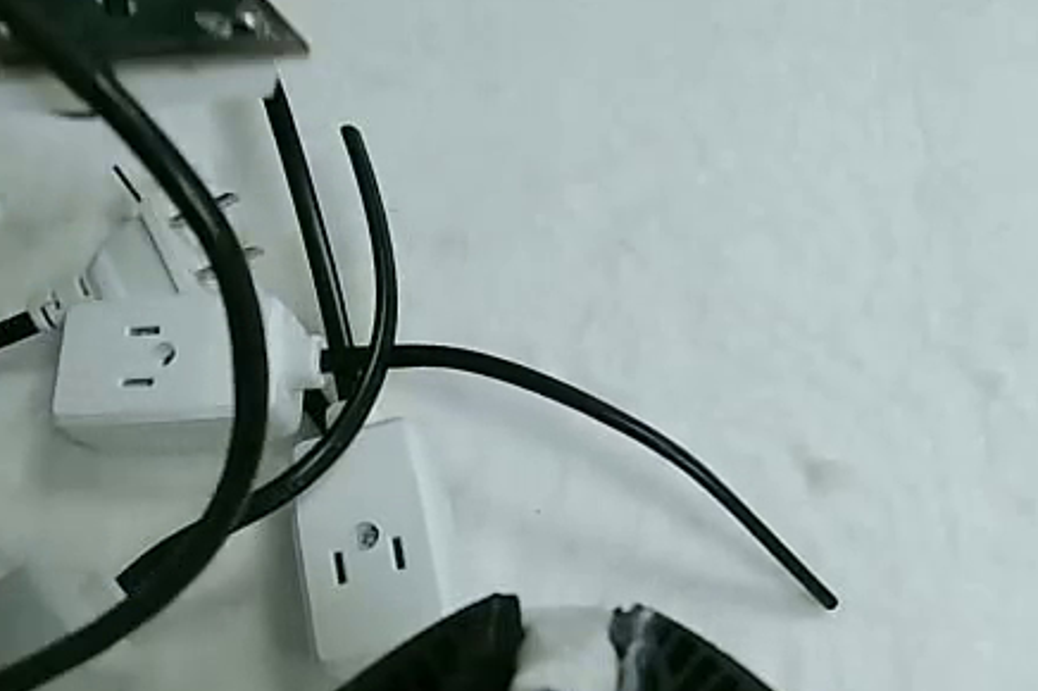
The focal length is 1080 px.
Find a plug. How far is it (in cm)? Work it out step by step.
Location: (367, 544)
Edges: (299, 553), (435, 531)
Apparent size = √((435 − 299)² + (553 − 531)²) = 138 px
Physical size ≈ 2.8 cm
Distance from the camera = focal length × physical size / apparent size = 1080 × 2.8 / 138 = 21.9 cm
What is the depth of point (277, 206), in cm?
26.6
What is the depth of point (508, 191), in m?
0.267
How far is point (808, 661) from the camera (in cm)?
22.7
